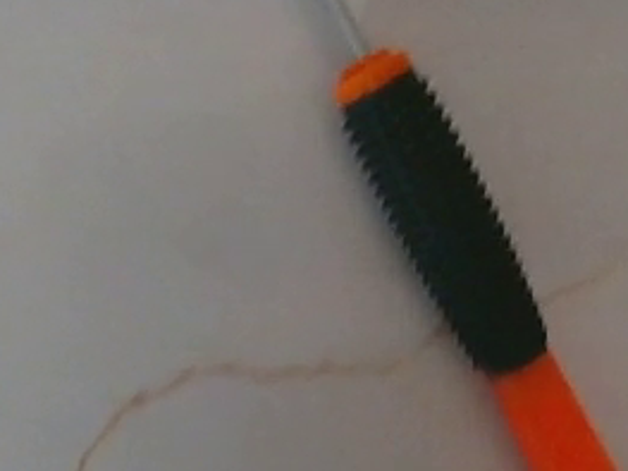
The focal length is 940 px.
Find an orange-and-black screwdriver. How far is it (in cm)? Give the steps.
Location: (409, 149)
Endpoints: (394, 231), (483, 186)
Apparent size = sqrt((483 - 394)**2 + (231 - 186)**2) = 100 px
True size ~ 1.3 cm
Distance = focal length * true size / apparent size = 940 * 1.3 / 100 = 12.2 cm
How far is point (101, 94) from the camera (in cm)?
12.6
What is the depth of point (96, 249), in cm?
12.9
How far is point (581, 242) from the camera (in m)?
0.138
